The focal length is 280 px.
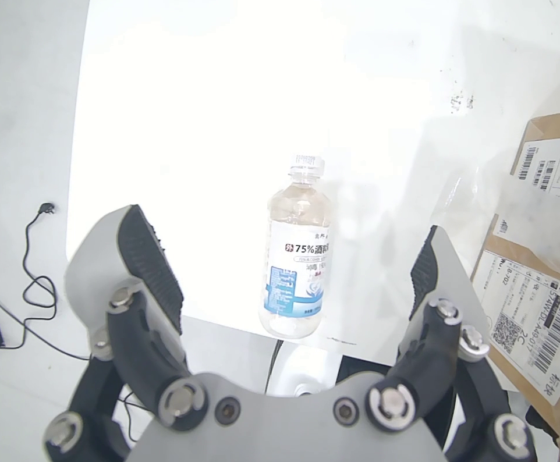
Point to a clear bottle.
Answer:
(298, 259)

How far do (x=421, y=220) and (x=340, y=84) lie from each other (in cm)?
17.1

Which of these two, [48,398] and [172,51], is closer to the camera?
[172,51]

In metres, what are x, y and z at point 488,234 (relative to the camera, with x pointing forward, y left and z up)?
(0.296, -0.232, -0.004)

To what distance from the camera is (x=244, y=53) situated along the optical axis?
0.920 ft

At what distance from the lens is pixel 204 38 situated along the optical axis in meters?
0.281

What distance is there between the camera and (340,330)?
341mm

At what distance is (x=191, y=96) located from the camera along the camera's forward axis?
29.6 cm

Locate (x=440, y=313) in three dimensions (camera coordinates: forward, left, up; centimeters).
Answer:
(8.9, -5.2, -2.7)

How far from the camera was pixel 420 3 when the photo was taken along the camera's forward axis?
0.250 m

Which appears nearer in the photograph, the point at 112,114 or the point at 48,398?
the point at 112,114

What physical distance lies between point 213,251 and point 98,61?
0.830 feet

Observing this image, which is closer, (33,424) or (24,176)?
(24,176)

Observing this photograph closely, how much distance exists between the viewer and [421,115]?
0.275m

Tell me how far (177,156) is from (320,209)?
0.574 feet

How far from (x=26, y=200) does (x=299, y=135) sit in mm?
1226

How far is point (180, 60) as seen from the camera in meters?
0.289

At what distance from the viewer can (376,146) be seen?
287 millimetres
